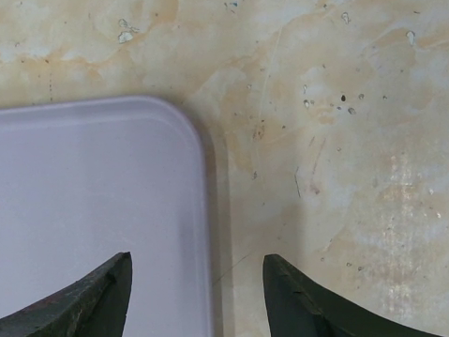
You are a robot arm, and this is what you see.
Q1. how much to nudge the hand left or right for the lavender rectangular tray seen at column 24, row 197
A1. My estimate is 10.5 centimetres to the left.

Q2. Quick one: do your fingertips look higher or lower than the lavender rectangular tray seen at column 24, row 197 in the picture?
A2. The fingertips are lower in the picture.

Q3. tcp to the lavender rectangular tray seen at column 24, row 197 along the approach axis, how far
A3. Still 6.7 centimetres.

